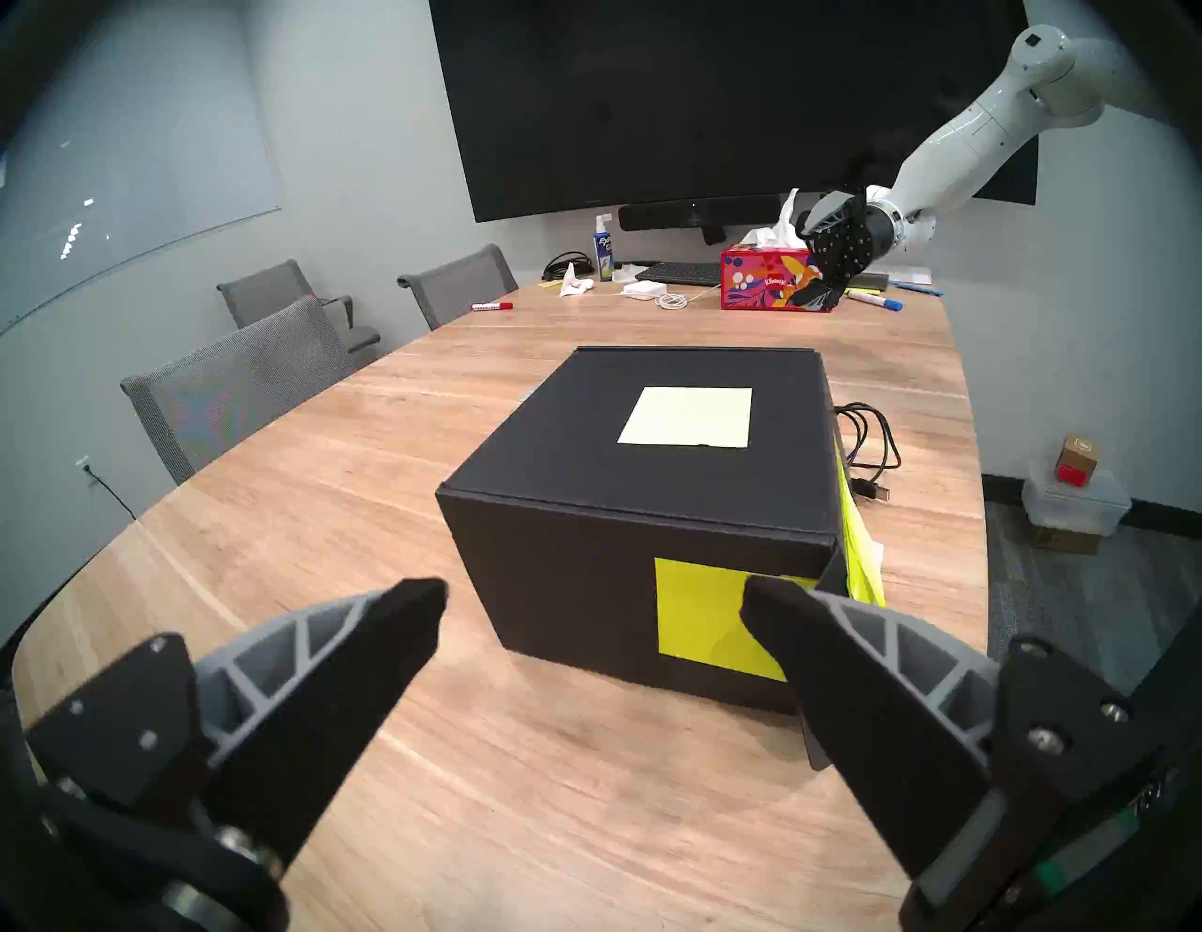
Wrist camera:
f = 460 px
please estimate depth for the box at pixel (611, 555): The photo places the box at pixel (611, 555) at a depth of 24 cm.
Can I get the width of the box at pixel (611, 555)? The true width of the box at pixel (611, 555) is 21 cm.
